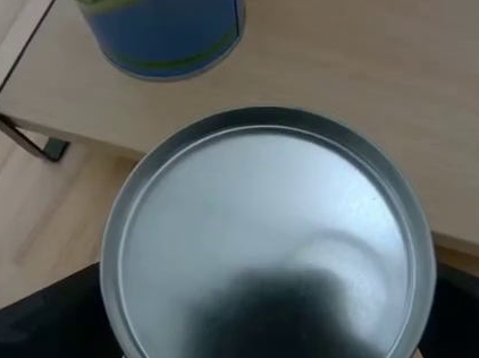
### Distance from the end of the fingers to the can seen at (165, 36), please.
The fingertips are 9.5 cm from the can seen at (165, 36).

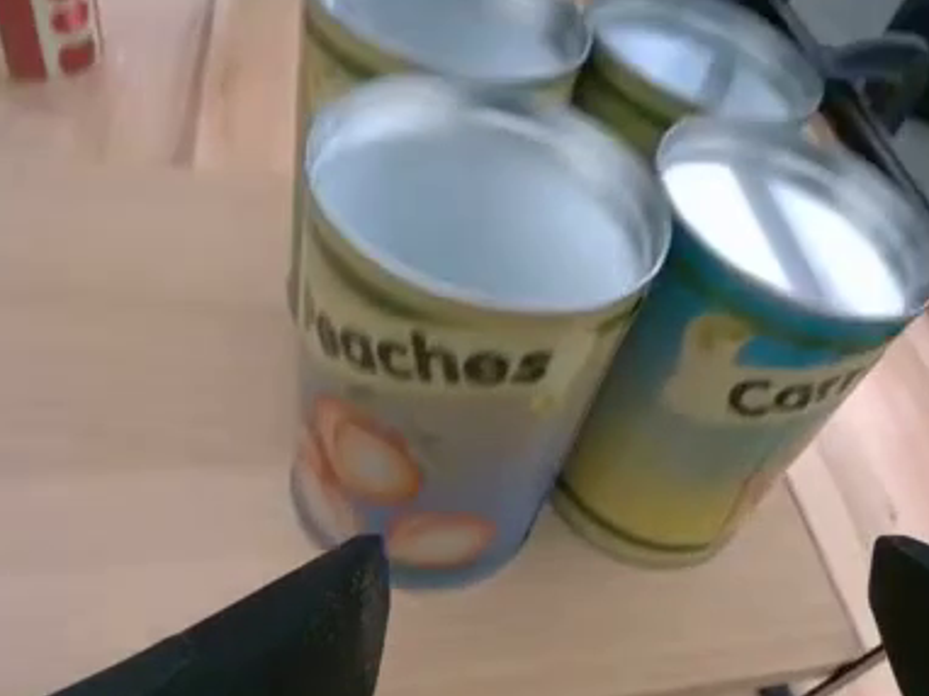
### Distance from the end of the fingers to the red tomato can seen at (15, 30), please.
The fingertips are 35.9 cm from the red tomato can seen at (15, 30).

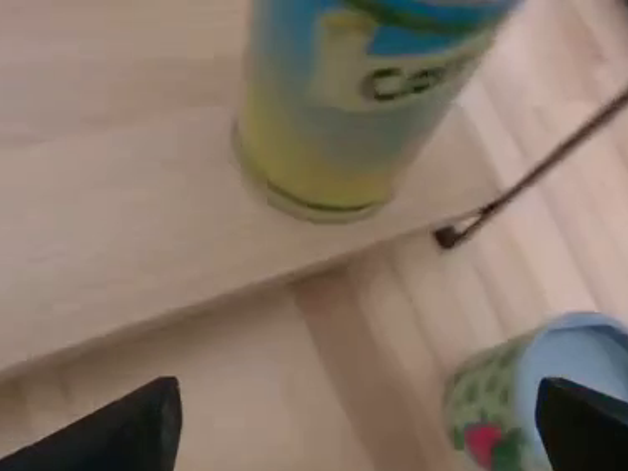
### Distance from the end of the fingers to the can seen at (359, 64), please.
The fingertips are 8.3 cm from the can seen at (359, 64).

